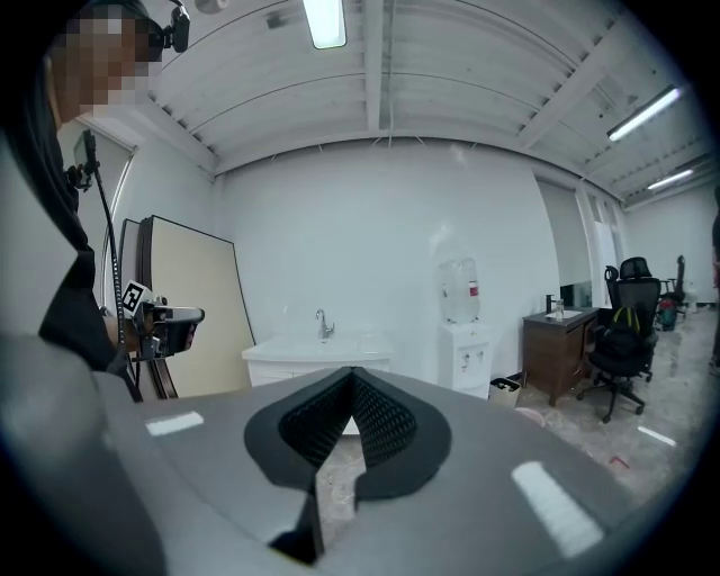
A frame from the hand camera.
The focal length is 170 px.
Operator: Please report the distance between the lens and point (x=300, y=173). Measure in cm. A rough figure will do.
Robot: ~161 cm
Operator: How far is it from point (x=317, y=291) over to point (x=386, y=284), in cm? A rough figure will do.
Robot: ~63 cm
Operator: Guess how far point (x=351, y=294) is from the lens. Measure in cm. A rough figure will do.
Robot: ~151 cm
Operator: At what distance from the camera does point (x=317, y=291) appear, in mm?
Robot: ~1532 mm
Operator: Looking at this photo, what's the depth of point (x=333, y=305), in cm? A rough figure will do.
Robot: ~152 cm
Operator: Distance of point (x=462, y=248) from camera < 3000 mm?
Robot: yes
